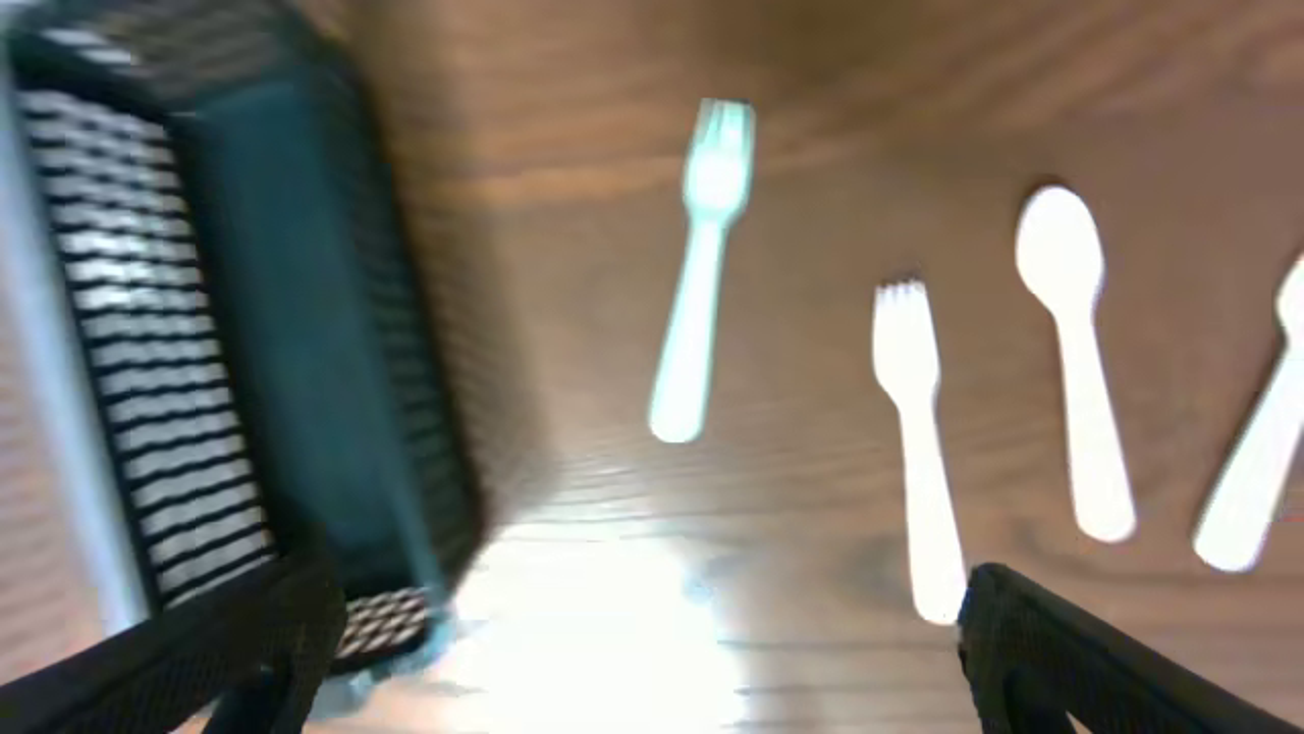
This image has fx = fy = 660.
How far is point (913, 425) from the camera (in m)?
0.311
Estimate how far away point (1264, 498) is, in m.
0.294
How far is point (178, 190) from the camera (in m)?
0.335
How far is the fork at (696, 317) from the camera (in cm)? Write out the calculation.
True size ≈ 16.4 cm
Opposite edges: (678, 441), (728, 102)
Size in the image = √((728 - 678)² + (441 - 102)²) = 343 px
Depth = focal length × true size / size in the image = 660 × 16.4 / 343 = 31.6 cm
